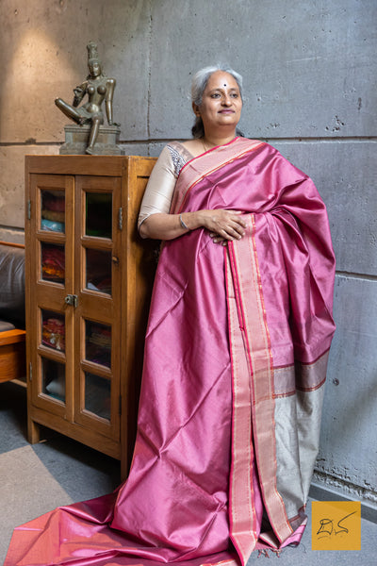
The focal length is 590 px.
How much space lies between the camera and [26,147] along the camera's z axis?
12.7 feet

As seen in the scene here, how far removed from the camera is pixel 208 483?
213 cm

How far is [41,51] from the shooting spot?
365 centimetres

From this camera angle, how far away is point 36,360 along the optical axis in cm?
295

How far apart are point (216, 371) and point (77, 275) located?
2.88ft

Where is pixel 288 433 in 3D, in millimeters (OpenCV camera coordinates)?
(381, 570, 2230)

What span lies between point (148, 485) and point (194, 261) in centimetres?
82

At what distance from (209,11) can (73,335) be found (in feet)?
5.36

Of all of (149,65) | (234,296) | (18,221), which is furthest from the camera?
(18,221)

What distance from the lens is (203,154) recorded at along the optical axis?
226 centimetres

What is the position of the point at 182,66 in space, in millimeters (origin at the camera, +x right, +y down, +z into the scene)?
(-30, -1060, 2881)

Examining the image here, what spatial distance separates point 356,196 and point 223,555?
4.73 ft

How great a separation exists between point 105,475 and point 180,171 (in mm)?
1434

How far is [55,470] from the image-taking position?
275 cm

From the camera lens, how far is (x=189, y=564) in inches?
80.0

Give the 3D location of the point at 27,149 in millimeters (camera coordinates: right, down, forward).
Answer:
(-1059, -879, 3875)

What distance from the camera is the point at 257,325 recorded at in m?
2.16

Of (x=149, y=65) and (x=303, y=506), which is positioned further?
(x=149, y=65)

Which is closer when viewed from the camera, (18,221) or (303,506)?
(303,506)

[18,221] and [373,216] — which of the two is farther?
[18,221]

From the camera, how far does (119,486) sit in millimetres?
2500

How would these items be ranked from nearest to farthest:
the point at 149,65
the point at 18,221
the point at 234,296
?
the point at 234,296
the point at 149,65
the point at 18,221

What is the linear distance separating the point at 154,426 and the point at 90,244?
0.87m
